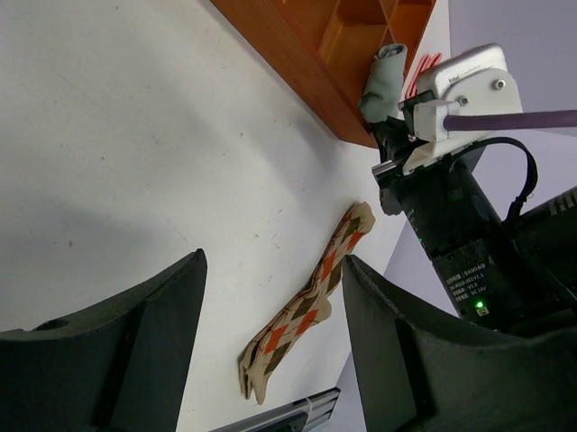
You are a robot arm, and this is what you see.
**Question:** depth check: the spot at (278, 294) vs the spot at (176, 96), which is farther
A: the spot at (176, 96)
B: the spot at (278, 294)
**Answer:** B

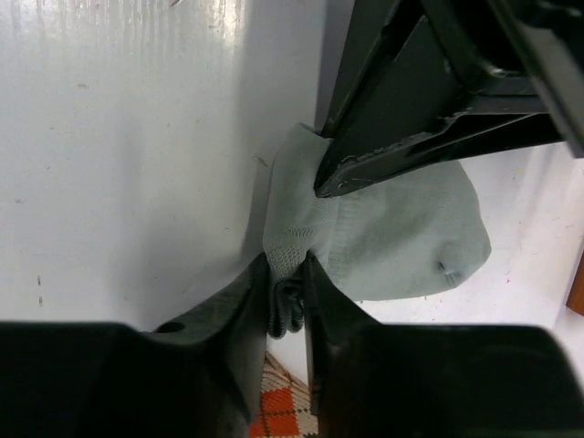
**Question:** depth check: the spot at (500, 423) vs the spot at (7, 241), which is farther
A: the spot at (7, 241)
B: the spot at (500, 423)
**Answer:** A

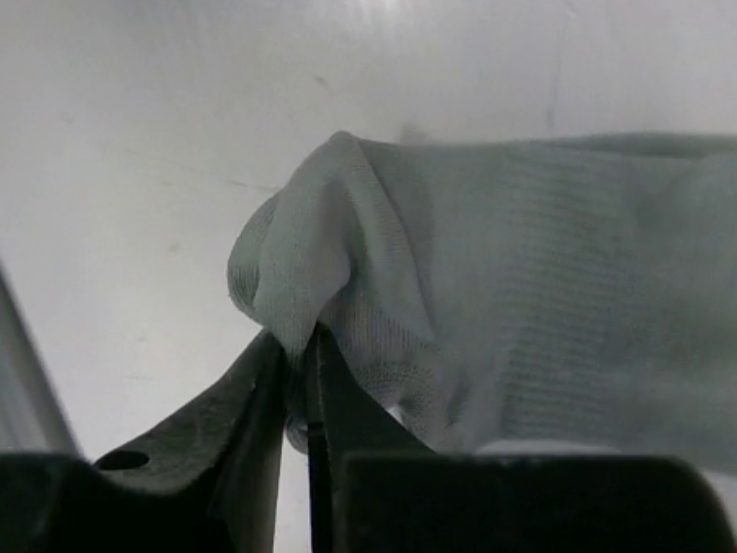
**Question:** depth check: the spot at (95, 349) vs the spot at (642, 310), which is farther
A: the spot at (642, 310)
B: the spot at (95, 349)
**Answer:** B

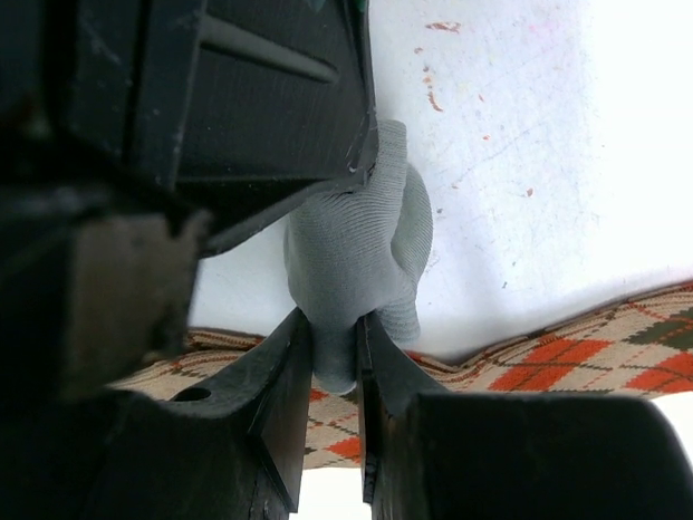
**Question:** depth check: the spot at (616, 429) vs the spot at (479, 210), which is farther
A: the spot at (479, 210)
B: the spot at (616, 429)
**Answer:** A

